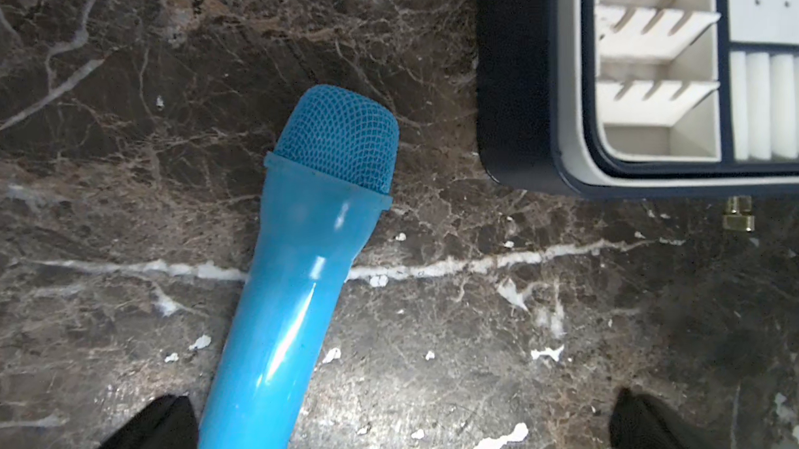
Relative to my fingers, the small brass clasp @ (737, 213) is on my right.
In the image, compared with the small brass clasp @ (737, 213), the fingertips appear lower.
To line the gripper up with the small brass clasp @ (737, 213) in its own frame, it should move 7 in right and 2 in down.
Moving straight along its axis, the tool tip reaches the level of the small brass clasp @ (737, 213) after 6 in.
